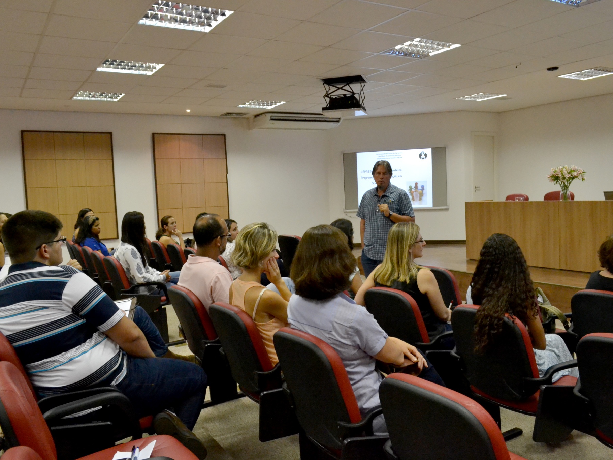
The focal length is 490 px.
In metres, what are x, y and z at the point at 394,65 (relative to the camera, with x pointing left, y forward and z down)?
(-1.14, 6.27, -2.11)

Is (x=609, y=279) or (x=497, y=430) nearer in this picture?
(x=497, y=430)

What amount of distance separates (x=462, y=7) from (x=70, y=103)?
6510 millimetres

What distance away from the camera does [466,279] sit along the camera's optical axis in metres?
6.82

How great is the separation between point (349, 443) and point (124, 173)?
8.83 meters

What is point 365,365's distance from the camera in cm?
179

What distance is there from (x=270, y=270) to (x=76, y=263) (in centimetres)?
290

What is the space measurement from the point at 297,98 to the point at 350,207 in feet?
12.0

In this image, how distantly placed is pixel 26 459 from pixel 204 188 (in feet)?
30.5

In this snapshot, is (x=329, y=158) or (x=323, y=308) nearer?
(x=323, y=308)

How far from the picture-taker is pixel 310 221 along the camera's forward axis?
11.3 meters

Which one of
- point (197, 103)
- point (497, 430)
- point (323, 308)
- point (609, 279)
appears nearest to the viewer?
point (497, 430)

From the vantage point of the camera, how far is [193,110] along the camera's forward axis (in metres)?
9.25

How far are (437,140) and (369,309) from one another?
8.65 m

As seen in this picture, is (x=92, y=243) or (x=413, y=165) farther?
(x=413, y=165)

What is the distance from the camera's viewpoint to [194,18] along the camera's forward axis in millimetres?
4559

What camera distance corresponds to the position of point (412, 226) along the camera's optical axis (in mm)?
2934

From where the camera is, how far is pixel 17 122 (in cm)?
854

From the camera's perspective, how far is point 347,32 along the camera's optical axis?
15.8ft

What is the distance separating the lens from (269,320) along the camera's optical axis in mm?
2357

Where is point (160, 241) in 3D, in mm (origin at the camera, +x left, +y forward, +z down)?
(1815, 6150, 147)

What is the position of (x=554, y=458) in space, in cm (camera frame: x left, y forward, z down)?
(-119, 233, 110)

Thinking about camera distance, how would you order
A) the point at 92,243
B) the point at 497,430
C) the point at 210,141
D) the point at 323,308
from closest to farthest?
the point at 497,430, the point at 323,308, the point at 92,243, the point at 210,141
